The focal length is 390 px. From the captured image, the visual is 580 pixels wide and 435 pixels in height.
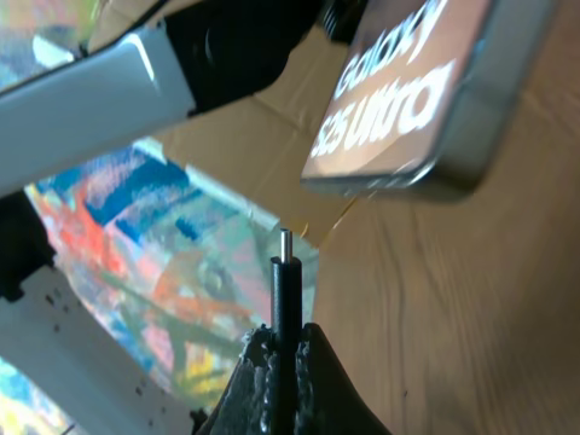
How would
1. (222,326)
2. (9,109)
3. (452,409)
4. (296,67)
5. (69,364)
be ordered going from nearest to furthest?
1. (9,109)
2. (69,364)
3. (452,409)
4. (296,67)
5. (222,326)

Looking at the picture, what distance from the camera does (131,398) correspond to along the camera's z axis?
0.312m

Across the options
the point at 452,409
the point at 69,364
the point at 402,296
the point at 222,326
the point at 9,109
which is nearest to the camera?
the point at 9,109

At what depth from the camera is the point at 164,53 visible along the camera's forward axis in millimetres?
207

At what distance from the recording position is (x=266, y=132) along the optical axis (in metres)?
0.773

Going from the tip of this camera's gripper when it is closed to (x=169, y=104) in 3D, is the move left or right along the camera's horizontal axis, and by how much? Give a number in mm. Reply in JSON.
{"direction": "left", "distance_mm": 65}

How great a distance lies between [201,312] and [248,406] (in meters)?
1.048

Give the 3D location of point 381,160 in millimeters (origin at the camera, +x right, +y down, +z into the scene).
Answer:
(15, -10, 66)

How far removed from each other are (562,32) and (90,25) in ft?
2.512

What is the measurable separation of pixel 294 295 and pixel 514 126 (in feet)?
1.492

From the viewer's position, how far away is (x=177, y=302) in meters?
1.057

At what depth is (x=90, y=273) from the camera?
3.456 ft

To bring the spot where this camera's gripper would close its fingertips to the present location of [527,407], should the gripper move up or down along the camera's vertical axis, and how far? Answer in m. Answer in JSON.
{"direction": "down", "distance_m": 0.090}

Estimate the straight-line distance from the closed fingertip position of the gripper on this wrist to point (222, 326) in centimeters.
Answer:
102.7

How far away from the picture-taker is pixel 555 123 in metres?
0.388

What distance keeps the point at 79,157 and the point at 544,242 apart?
0.349 meters

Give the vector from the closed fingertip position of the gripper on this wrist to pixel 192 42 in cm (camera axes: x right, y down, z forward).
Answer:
(-4.8, -12.7, 11.1)

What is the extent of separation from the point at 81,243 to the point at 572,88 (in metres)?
1.050

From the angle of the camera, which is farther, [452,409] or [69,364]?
[452,409]

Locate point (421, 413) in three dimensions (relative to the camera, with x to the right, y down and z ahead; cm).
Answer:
(11.2, 16.8, 33.9)

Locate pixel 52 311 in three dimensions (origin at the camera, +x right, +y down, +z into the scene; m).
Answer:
(-0.180, 0.071, 0.289)

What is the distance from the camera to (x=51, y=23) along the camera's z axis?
74.1cm

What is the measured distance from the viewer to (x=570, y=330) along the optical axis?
10.36 inches

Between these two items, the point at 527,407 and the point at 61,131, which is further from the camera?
the point at 527,407

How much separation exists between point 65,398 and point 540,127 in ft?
1.623

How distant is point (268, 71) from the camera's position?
216mm
